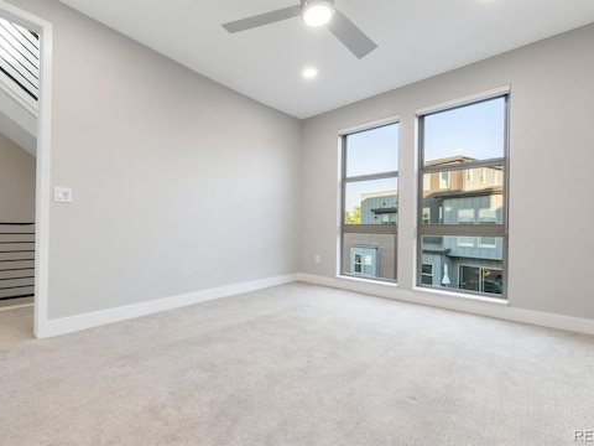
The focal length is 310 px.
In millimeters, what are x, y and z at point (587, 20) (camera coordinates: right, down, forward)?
(2466, -1749, 3001)

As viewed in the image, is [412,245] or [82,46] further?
[412,245]

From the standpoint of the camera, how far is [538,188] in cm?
326

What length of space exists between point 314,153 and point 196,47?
8.16ft

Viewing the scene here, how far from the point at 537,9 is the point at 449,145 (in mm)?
1409

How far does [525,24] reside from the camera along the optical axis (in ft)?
9.74

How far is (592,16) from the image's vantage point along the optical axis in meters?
2.95

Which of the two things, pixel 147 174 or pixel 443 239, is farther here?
pixel 443 239

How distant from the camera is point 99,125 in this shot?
258 centimetres

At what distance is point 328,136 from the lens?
16.0ft

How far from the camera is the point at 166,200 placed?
124 inches

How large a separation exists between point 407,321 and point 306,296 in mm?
1276

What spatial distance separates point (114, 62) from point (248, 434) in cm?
319

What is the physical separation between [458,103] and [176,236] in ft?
11.6

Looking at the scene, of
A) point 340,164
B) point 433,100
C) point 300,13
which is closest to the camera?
point 300,13

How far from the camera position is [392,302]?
3883 mm

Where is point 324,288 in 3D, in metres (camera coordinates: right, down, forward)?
(0.38, 0.96, 4.61)

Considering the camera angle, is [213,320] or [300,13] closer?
[300,13]

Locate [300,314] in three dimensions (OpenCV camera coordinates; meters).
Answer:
(0.01, 0.95, 3.21)

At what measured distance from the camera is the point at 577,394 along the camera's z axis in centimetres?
192

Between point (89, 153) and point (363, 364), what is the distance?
2.79m

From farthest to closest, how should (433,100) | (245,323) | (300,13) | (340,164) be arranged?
(340,164) > (433,100) > (245,323) > (300,13)

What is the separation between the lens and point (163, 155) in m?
3.12
